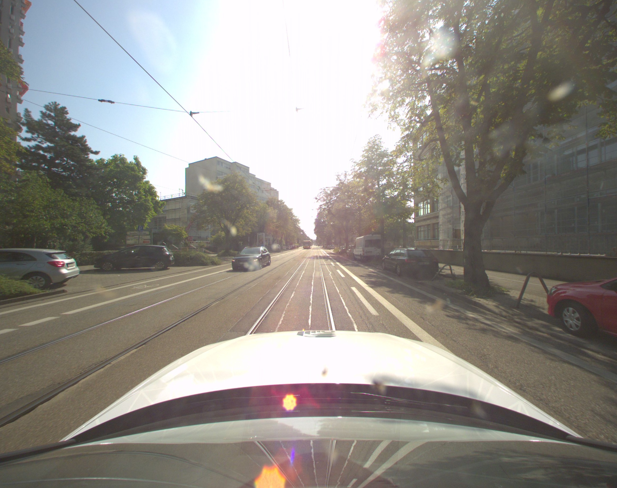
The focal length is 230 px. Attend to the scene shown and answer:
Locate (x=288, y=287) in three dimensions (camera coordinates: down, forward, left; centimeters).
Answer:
(154, 831, 72)

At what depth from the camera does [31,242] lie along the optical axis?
15340 millimetres

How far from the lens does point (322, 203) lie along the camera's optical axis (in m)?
40.3

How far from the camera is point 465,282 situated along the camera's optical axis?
7149mm

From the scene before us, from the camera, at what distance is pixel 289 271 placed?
13349 millimetres

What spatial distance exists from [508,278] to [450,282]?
3100 millimetres

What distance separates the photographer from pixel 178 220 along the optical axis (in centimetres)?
5016

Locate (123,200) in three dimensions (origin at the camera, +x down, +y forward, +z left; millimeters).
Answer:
(-5010, 27723, 21751)

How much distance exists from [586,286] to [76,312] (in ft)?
34.0

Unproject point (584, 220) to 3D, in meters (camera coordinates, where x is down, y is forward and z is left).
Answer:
(-1.46, 14.06, -17.14)

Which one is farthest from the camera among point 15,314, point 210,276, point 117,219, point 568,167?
point 117,219

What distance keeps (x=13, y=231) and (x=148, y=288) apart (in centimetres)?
1502

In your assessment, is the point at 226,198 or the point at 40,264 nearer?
the point at 40,264

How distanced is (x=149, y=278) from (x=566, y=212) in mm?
25362

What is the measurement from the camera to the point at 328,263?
18.7 meters

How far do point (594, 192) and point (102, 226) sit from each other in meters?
32.3

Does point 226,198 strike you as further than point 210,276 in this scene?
Yes

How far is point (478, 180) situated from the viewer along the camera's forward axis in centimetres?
778

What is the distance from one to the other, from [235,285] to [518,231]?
2497cm

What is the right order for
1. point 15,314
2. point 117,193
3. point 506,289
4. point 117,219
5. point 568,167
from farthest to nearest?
point 117,193, point 117,219, point 568,167, point 506,289, point 15,314

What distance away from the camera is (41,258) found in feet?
27.6

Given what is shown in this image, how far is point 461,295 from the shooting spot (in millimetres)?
6773

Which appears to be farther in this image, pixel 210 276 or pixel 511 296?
pixel 210 276
